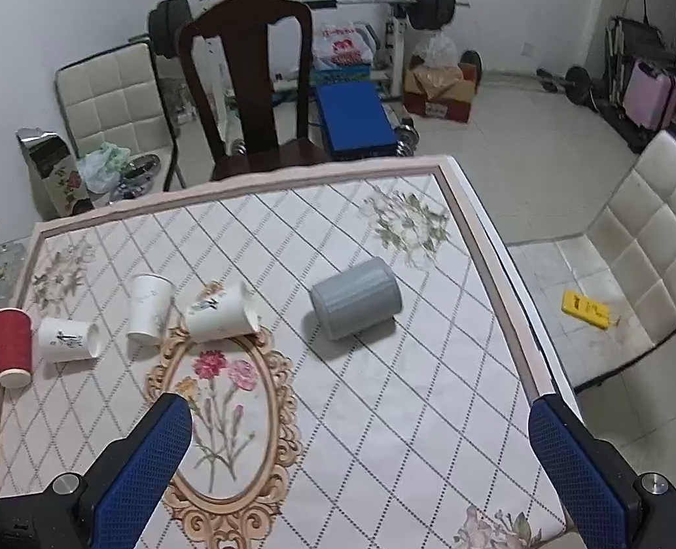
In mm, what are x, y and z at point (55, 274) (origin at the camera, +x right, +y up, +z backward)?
(-526, 2, -616)

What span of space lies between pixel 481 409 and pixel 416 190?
404mm

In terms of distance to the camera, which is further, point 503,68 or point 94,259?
point 503,68

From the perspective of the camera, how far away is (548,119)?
2.17m

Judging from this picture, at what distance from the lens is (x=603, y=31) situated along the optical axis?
6.592ft

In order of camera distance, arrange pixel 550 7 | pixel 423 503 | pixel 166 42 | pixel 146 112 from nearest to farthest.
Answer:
pixel 423 503 → pixel 146 112 → pixel 166 42 → pixel 550 7

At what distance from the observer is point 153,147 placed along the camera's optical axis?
4.302 feet

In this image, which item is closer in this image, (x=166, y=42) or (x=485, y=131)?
(x=166, y=42)

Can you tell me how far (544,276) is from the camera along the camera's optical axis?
0.95m

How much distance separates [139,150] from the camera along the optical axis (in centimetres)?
130.7

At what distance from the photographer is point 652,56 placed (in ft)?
6.20

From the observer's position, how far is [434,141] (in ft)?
6.46

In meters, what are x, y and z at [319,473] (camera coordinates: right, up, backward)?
(-0.025, -0.231, -0.429)

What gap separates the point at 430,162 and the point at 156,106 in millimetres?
1011

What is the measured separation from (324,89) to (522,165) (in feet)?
3.52

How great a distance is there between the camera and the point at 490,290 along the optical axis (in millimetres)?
573

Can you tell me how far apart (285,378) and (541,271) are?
30.17 inches

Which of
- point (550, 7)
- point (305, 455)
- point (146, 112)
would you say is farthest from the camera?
point (550, 7)

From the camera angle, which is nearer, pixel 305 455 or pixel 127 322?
pixel 305 455

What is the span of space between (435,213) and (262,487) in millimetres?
501

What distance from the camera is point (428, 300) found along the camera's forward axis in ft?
1.86

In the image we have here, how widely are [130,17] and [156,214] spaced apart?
178.0 cm

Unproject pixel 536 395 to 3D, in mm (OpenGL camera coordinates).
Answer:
(263, -161, -472)
